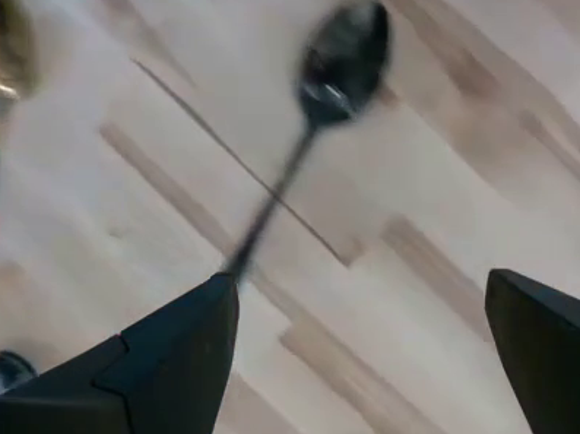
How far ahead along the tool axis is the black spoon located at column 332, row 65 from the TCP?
~15.7 cm

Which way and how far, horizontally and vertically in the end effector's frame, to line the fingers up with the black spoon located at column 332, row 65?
left: 0.8 cm and up: 4.3 cm

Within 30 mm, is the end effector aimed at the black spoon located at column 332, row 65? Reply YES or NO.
NO

